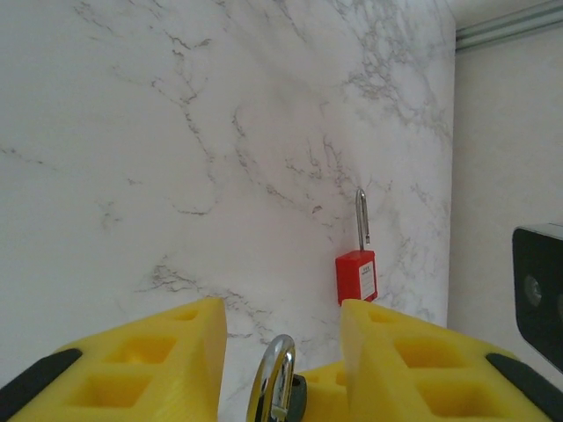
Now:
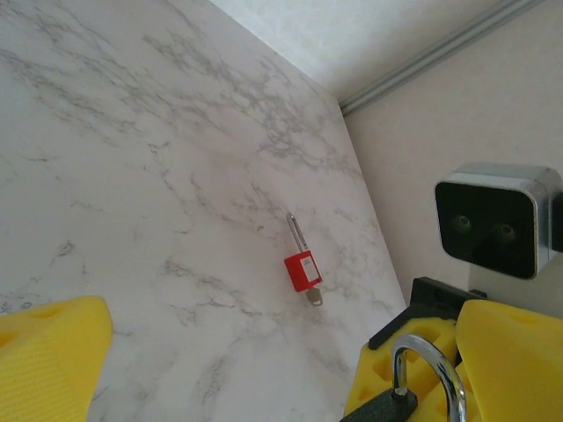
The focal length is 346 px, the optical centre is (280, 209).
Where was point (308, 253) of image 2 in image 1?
[371, 257]
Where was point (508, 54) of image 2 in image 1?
out of view
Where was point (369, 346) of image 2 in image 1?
moved
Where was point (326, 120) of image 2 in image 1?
[437, 53]
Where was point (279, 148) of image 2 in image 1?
[372, 84]
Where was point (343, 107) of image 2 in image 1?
[459, 38]
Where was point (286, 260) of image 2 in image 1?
[338, 261]
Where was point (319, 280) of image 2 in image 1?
[374, 295]
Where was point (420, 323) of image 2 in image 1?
moved
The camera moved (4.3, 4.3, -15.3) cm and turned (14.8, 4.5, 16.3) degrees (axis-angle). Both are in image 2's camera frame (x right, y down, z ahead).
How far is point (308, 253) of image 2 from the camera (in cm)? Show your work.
Match in image 1: (371, 257)
Lens distortion: small
Corrected for the turn = (371, 257) rotated by (-14.8, -4.5, -16.3) degrees = (371, 325)
Parallax in y = 325 - 253 = 72 px
Pixels from centre = 325 - 209 = 116 px
Depth = (focal length · move down - pixels from centre · move ahead) / parallax = (346 · 4.3 - 116 · (-15.3)) / 72 = (1487.8 - (-1774.8)) / 72 = 3262.6 / 72 = 45.3 cm
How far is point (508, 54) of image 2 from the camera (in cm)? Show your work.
Match in image 1: out of view, so can't triangulate
Estimated depth ≈ 70.5 cm
